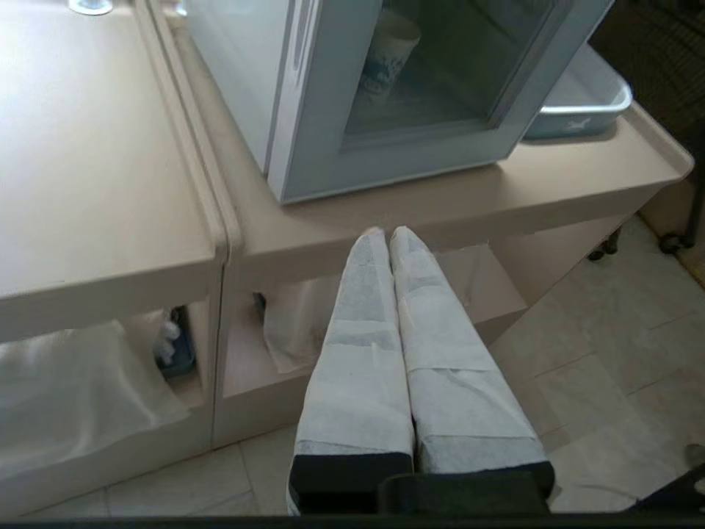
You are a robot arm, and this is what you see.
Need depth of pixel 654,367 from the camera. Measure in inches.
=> 72.1 in
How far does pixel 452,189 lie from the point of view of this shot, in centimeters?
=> 70.3 cm
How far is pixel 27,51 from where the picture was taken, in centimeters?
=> 63.7 cm
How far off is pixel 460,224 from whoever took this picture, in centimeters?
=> 68.5 cm
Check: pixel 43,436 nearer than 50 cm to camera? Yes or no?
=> no
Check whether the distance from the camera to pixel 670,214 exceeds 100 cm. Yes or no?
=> yes
